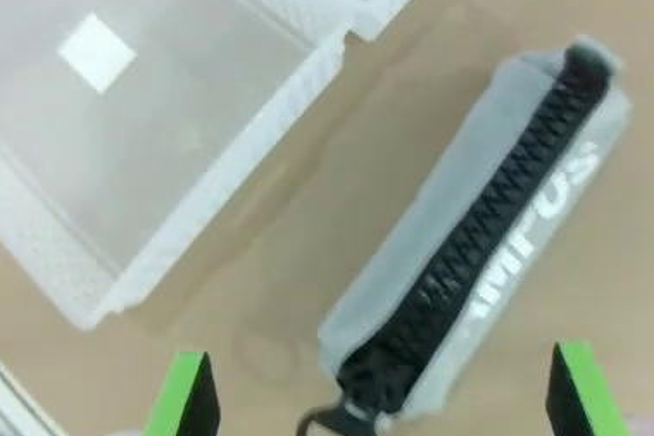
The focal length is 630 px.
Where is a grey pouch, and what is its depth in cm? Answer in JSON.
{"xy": [428, 297], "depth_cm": 26.5}
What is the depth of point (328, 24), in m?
0.334
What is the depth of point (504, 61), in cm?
36.2
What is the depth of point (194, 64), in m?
0.381
